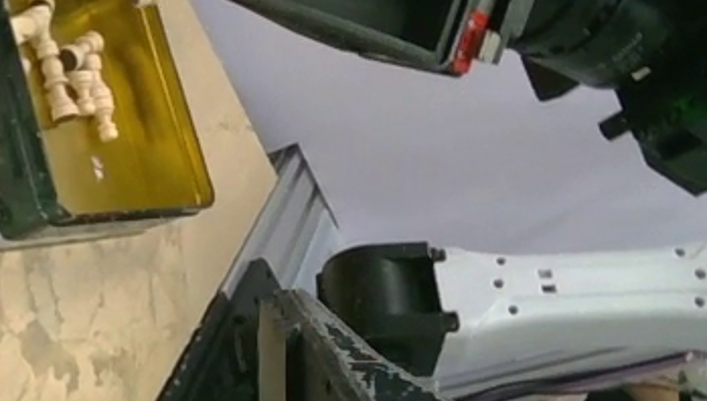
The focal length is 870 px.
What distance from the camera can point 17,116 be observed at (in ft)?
1.315

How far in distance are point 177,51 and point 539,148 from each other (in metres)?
0.343

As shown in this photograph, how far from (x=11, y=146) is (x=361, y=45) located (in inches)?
8.26

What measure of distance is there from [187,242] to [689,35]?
36.2 cm

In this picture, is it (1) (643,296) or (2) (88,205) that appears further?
(1) (643,296)

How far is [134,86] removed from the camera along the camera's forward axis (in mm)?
579

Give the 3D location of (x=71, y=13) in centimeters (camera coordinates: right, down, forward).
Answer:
(-18.5, -12.3, 54.6)

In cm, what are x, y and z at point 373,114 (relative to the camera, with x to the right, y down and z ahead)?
(1.5, -8.2, 84.9)

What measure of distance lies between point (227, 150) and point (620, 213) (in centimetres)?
36.5

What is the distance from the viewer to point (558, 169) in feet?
2.763

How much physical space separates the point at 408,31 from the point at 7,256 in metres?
0.259

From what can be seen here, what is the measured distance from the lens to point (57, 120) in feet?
1.639

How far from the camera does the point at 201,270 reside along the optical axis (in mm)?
623

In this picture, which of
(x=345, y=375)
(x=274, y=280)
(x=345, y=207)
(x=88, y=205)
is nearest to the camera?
(x=345, y=375)

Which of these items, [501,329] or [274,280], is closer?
[501,329]

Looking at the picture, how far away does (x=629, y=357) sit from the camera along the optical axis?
612 millimetres

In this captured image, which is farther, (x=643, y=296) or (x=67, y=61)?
(x=643, y=296)

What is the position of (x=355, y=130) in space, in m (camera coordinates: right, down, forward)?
(-0.002, -0.068, 0.858)

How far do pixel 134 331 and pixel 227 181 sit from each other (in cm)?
22.2

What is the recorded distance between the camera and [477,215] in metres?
0.876

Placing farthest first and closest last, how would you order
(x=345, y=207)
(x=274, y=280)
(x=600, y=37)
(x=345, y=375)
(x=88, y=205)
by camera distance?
(x=345, y=207), (x=274, y=280), (x=88, y=205), (x=600, y=37), (x=345, y=375)

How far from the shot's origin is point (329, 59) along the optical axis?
82.8 cm

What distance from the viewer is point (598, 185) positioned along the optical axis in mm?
843
